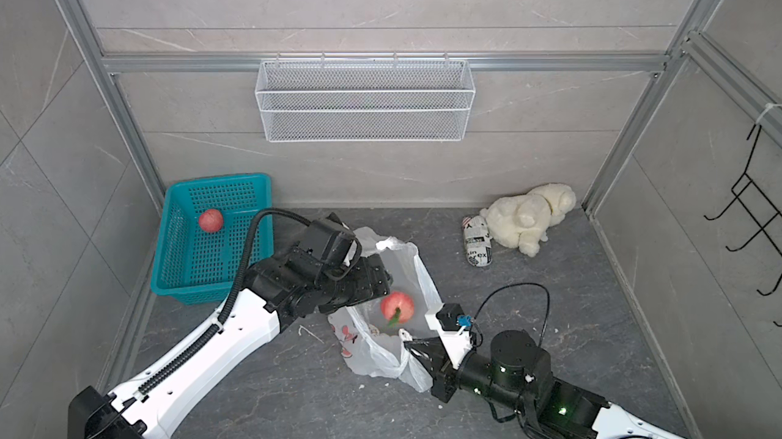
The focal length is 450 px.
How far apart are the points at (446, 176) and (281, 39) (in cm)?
54.7
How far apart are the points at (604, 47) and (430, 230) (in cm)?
55.5
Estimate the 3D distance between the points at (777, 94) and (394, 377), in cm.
78.5
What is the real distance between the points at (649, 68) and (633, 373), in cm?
64.4
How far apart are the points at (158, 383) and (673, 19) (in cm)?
110.2
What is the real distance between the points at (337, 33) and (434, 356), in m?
0.669
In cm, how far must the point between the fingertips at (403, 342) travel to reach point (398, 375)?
5.8
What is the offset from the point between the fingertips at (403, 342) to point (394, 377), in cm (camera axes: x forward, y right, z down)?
1.6, -1.5, 6.2
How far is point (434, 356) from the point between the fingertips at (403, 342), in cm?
7.8
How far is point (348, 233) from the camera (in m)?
0.589
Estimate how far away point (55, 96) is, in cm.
82.8
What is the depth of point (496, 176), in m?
1.188
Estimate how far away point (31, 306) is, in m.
0.778
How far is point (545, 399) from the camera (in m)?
0.583
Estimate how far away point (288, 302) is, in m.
0.522
